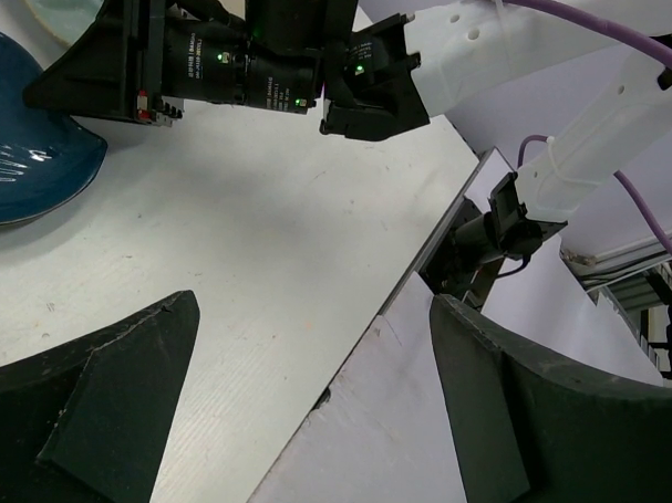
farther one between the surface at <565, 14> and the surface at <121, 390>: surface at <565, 14>
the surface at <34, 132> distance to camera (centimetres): 30.6
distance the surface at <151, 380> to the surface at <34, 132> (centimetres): 28.4
